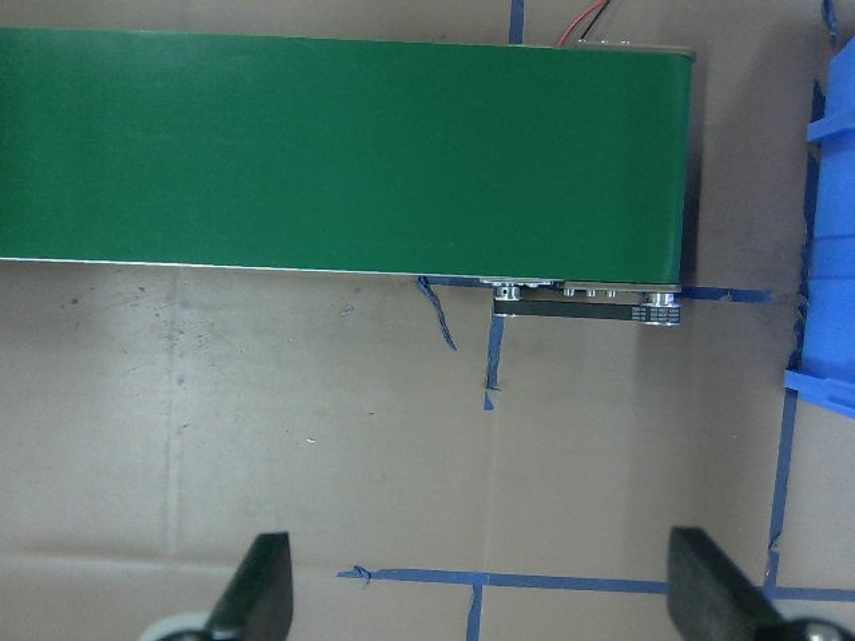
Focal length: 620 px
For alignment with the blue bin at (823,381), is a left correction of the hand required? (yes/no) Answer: no
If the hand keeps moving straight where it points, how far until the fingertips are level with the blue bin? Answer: 28.2 centimetres
